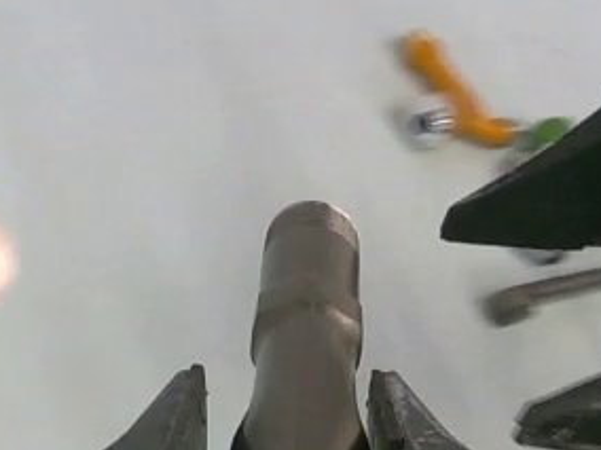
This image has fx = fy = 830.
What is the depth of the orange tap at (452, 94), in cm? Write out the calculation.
Real size ≈ 10.9 cm
Edge pixels: (402, 40), (501, 147)
Size in pixels = sqrt((501 - 402)^2 + (147 - 40)^2) = 146 px
Depth = focal length * real size / size in pixels = 830 * 10.9 / 146 = 62.0 cm
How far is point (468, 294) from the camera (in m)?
0.546
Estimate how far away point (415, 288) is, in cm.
52.8
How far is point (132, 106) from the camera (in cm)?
49.1
